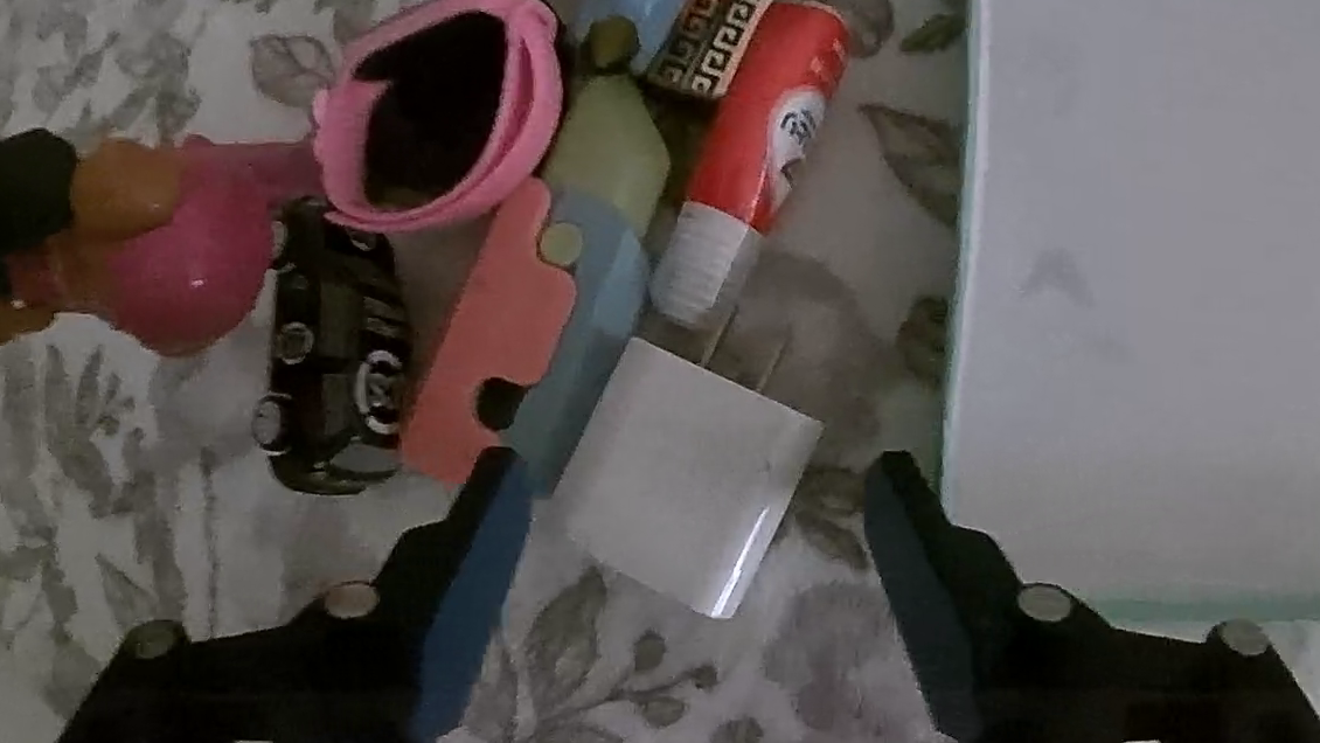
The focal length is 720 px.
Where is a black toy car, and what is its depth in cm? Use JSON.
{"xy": [324, 426], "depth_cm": 13.8}
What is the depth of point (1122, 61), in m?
0.154
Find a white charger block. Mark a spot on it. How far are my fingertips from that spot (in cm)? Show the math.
Where the fingertips would meet: at (696, 468), depth ~ 12.9 cm
White charger block: at (680, 479), depth ~ 12.9 cm
Forward = object depth - fingertip depth = 12.9 - 12.9 = 0.0 cm
Right of the fingertips ~ -0.3 cm
Down from the fingertips ~ 0.2 cm
Straight-line distance = sqrt(forward**2 + right**2 + down**2) = sqrt(0.0**2 + (-0.3)**2 + 0.2**2) = 0.4 cm
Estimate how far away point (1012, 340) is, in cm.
14.4
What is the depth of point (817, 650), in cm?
13.5
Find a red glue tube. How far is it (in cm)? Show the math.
Position in the image: (771, 110)
Opposite edges: (675, 321), (821, 4)
Span in the image = sqrt((821 - 675)**2 + (321 - 4)**2) = 349 px
Physical span ~ 7.6 cm
Distance = focal length * physical span / span in the image = 720 * 7.6 / 349 = 15.7 cm
